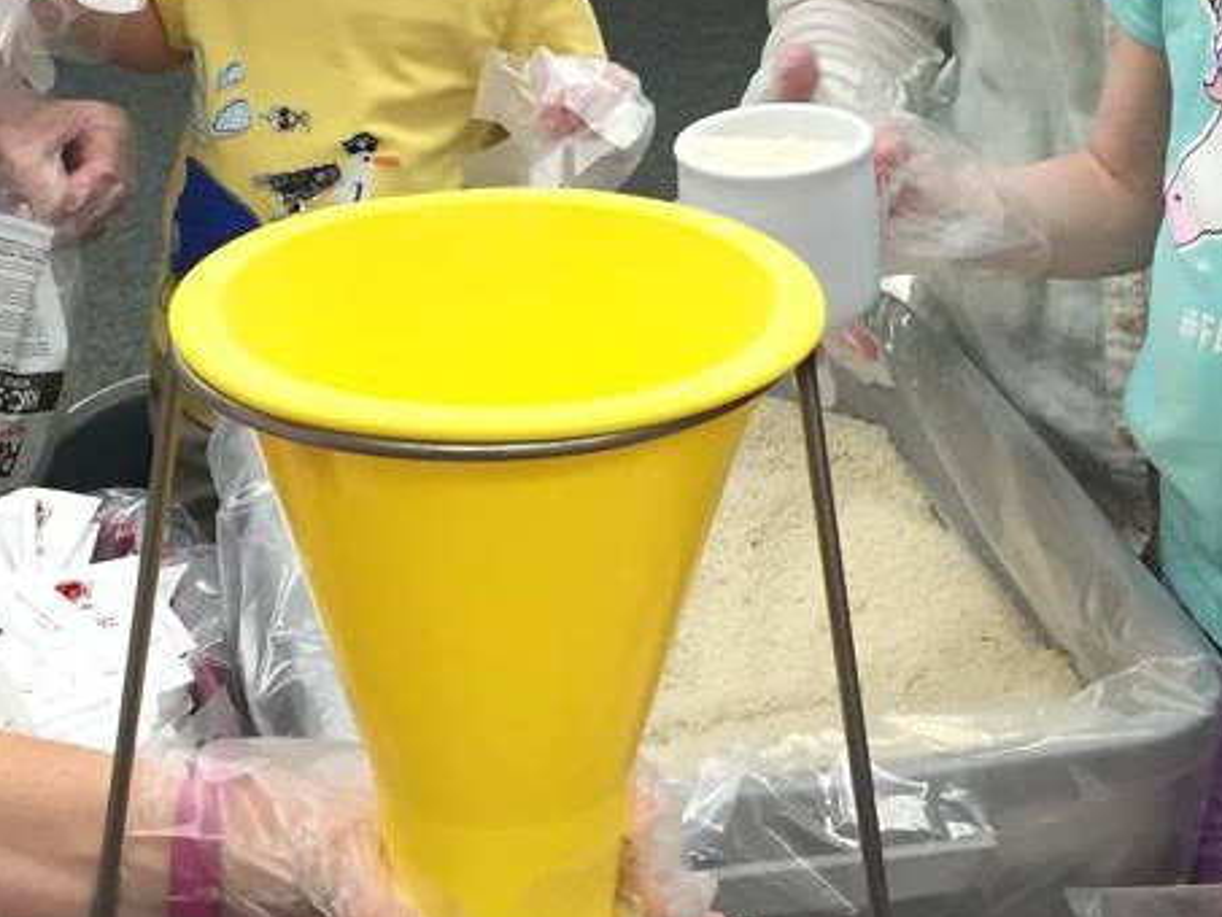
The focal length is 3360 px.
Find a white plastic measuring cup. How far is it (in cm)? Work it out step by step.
Pixel: (794, 190)
Opposite edges: (705, 114), (880, 265)
Size in the image = sqrt((880 - 705)^2 + (265 - 114)^2) = 231 px
Actual size ≈ 11.7 cm
Distance = focal length * actual size / size in the image = 3360 * 11.7 / 231 = 170.2 cm
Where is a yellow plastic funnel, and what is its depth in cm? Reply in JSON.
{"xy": [500, 508], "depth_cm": 115.0}
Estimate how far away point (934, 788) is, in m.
1.53
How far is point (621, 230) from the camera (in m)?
1.27
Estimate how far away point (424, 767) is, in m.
1.22
